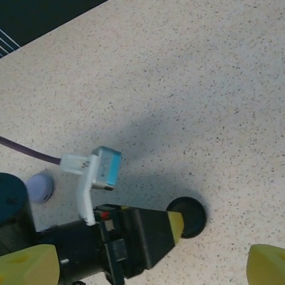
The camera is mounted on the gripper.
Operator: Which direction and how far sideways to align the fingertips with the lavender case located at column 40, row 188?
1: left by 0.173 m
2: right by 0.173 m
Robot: 1
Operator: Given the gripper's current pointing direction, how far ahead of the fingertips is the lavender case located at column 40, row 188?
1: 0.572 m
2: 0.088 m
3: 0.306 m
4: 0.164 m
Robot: 3
